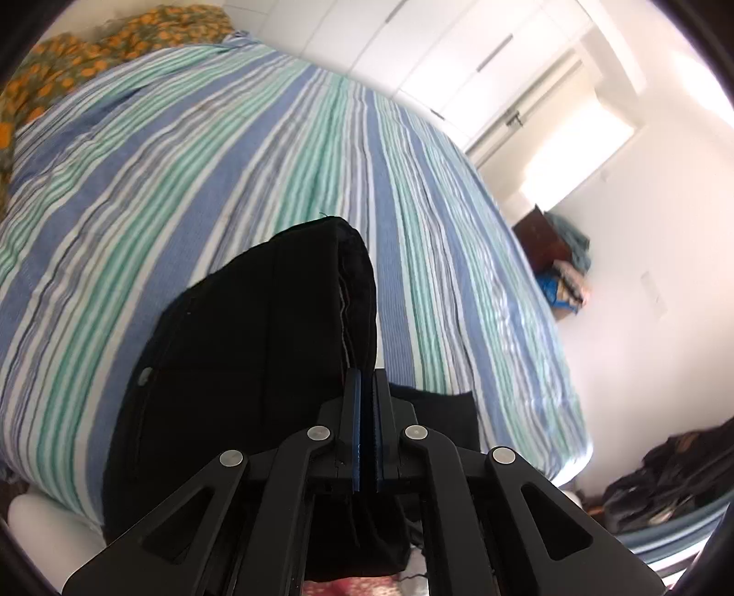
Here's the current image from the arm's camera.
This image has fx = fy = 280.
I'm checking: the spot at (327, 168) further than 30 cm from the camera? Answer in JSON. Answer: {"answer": true}
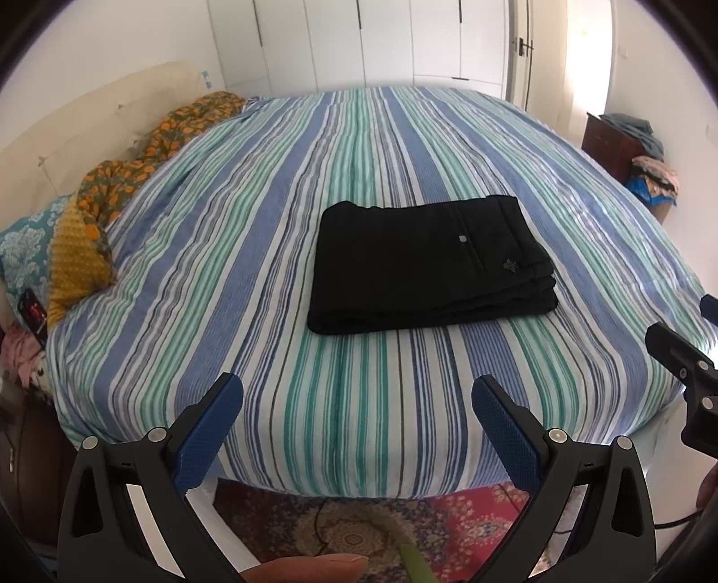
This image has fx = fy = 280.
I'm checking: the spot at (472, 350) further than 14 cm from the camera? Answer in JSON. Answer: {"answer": true}
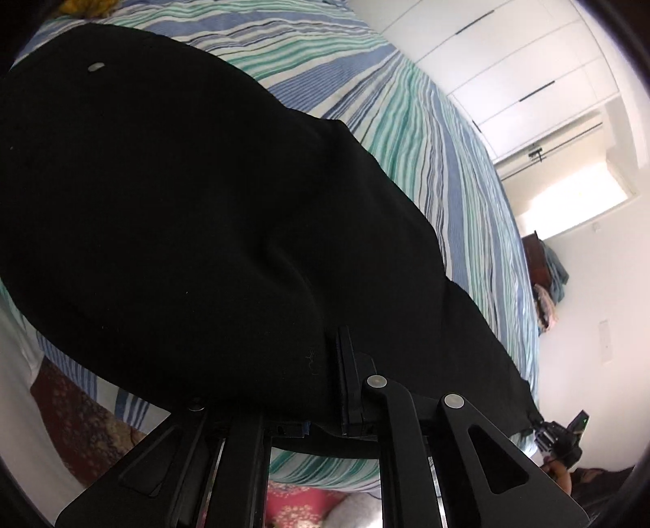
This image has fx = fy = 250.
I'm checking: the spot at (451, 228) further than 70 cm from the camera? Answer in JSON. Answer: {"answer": false}
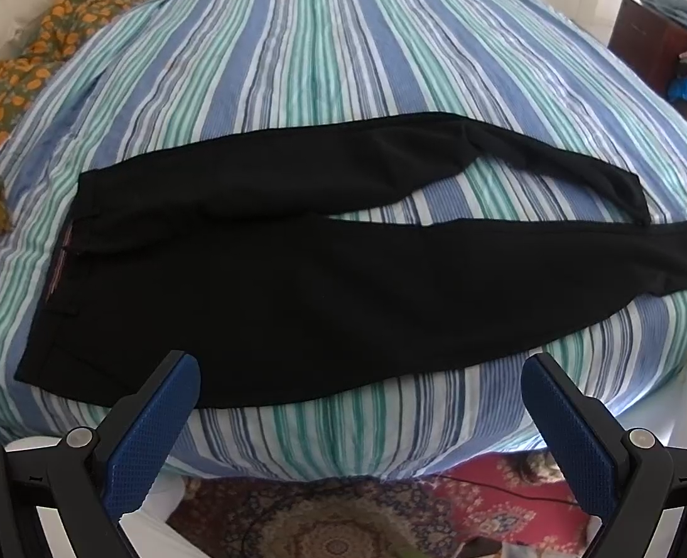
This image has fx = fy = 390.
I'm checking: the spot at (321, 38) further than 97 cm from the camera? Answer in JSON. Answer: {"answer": false}
